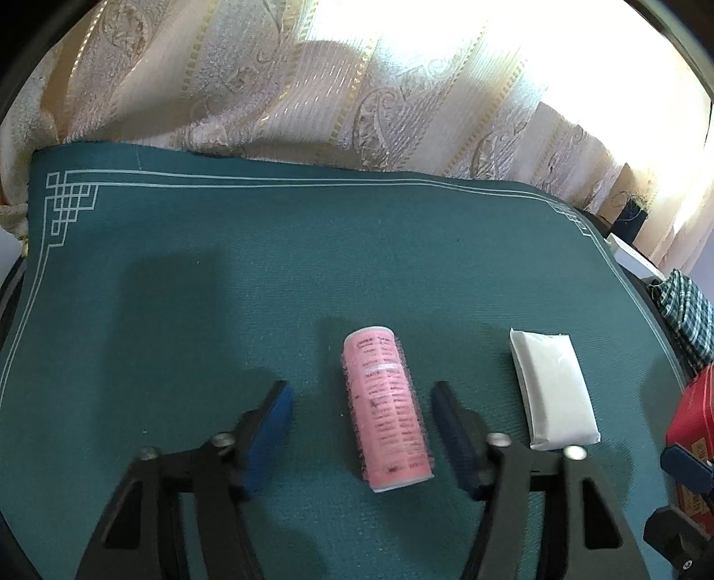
(1) The point at [178, 195] is how far from the point at [529, 438]? Report lengths in cm.
Solution: 34.8
(2) Work out how far the point at [529, 438] is from the camera's viewpoint. Report lengths in cm.
Solution: 11.9
(3) How far into the scene is the point at [524, 120], counting from the camera? Report lengths in cm.
Solution: 22.9
(4) Measure how far the point at [351, 184] and the point at [524, 120] are from each other. Report lengths in cm.
Solution: 23.6
(5) Can you tell how far the point at [178, 195] is from the camera? Report lengths in cm.
Solution: 21.3
(6) How far is the point at [487, 318] from me, looking through this camera? Report lengths in cm.
Solution: 17.0
(7) Camera-to-point at [513, 412] range? Report lengths in cm.
Solution: 12.9
(8) Answer this for the image: the point at [152, 455] closer to the camera than the point at [351, 184]?
Solution: yes
